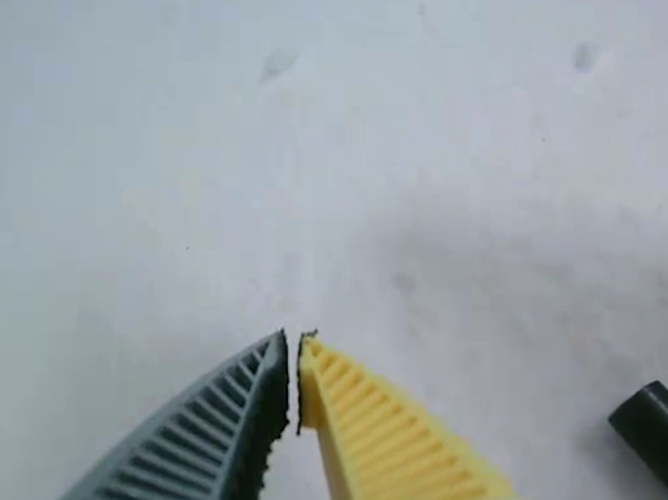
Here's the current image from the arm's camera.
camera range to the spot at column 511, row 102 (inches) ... 9
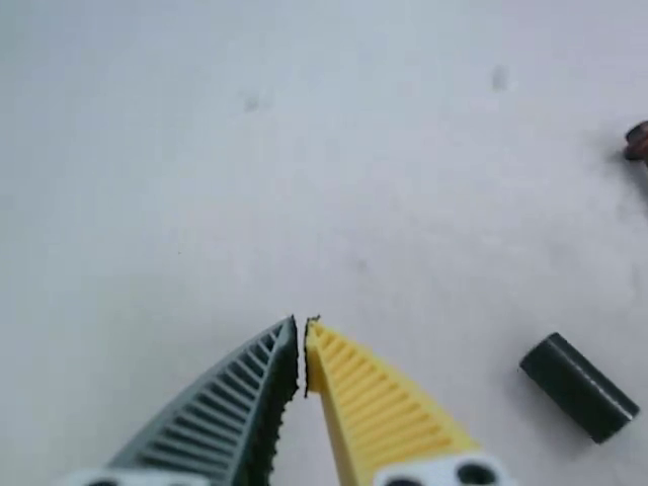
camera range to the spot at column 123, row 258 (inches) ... 10
